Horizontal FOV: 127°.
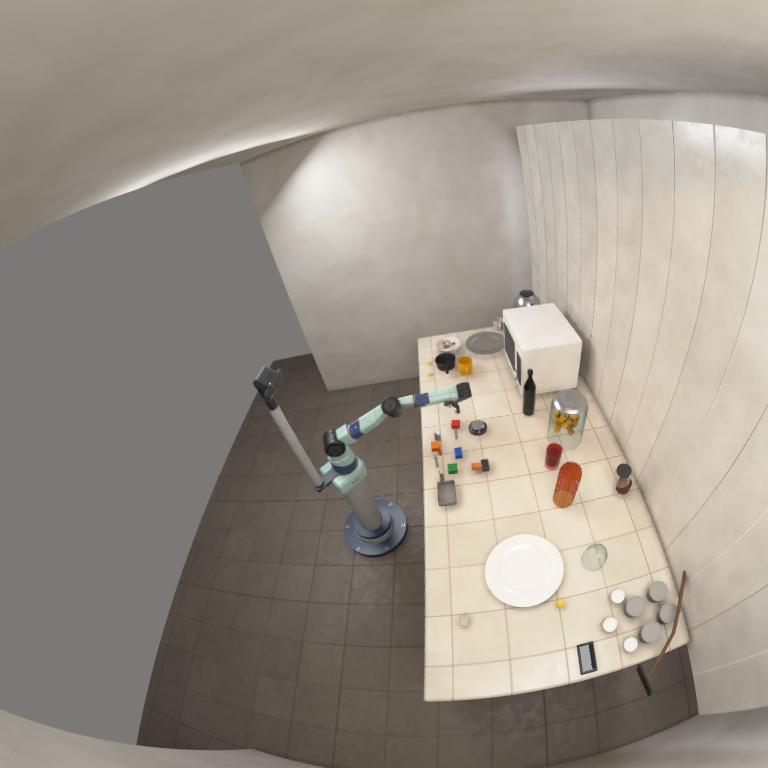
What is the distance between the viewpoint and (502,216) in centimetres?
262.3

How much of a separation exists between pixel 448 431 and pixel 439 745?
190.7 cm

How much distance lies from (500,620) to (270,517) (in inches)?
85.78

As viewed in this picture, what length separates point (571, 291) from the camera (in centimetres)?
194.6

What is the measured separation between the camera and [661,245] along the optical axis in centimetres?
91.1

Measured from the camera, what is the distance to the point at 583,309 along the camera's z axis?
5.954 feet

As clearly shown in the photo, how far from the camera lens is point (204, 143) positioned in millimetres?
1116

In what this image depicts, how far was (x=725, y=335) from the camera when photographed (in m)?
0.67

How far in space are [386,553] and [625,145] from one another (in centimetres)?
268.3

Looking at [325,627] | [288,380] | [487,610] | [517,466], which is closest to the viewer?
[487,610]

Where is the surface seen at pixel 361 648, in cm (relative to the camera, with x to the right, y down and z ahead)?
(-14.1, 166.2, 173.1)

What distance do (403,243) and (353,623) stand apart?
2.98 m

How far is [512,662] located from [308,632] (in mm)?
1492

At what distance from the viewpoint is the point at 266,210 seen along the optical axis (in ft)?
8.81

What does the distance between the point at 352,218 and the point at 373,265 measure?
1.558ft

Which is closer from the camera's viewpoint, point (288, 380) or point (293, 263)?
point (293, 263)

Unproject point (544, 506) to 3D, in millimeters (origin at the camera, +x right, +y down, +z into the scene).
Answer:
(753, 575, 1436)

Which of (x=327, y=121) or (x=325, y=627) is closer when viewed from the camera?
(x=327, y=121)

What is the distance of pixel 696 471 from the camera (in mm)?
868

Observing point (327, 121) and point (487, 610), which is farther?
point (327, 121)

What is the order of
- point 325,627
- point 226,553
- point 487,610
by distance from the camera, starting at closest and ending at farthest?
point 487,610 → point 325,627 → point 226,553

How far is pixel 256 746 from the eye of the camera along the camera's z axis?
1200 millimetres

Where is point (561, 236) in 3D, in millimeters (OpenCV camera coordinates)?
(1136, -944, 1878)
